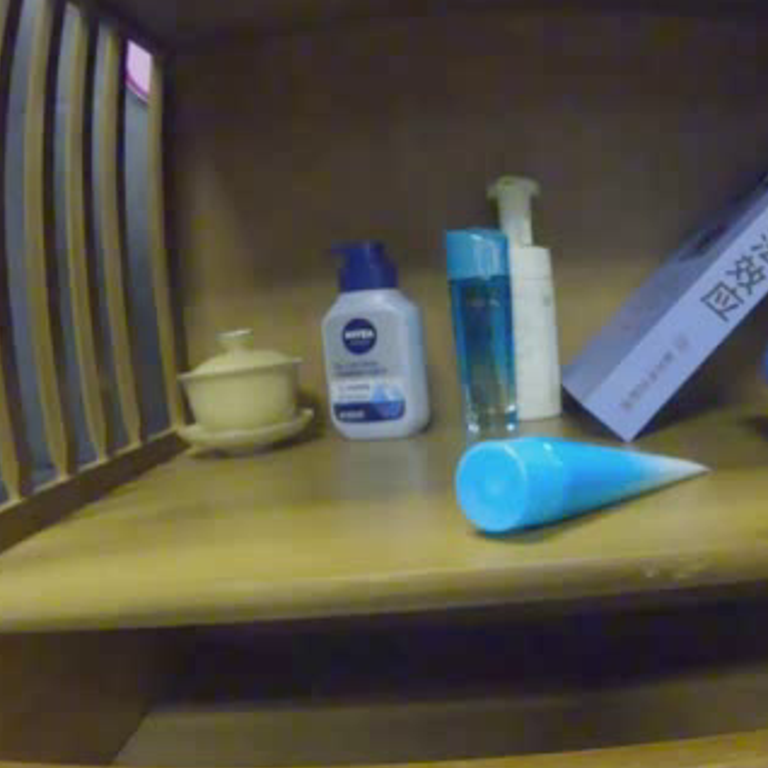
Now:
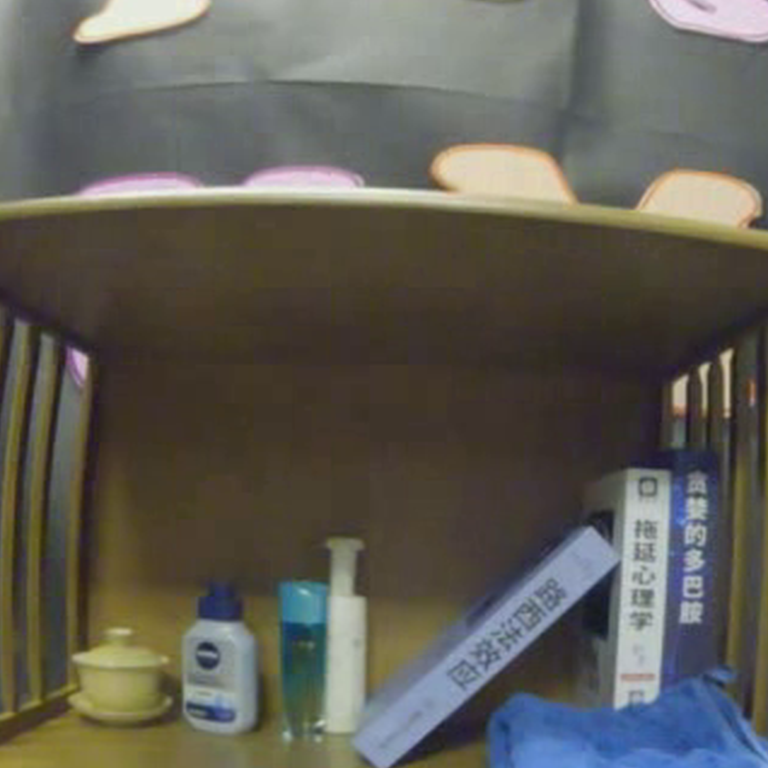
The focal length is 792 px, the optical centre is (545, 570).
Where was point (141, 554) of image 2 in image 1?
[247, 258]
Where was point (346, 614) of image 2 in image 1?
[530, 268]
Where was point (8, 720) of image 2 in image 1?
[101, 468]
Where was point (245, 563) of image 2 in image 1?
[387, 235]
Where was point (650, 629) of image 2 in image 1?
out of view
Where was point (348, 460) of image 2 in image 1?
[498, 111]
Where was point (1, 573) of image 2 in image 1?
[73, 282]
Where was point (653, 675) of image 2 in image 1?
out of view
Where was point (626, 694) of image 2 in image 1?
out of view
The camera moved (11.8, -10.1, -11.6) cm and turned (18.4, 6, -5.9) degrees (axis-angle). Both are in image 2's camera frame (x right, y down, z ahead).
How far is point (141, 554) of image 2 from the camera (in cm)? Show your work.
Same point in image 1: (247, 258)
Lens distortion: too large to triangulate
Estimated depth ≈ 65.8 cm
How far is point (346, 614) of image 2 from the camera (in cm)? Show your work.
Same point in image 1: (530, 268)
Lens distortion: too large to triangulate
Estimated depth ≈ 63.2 cm
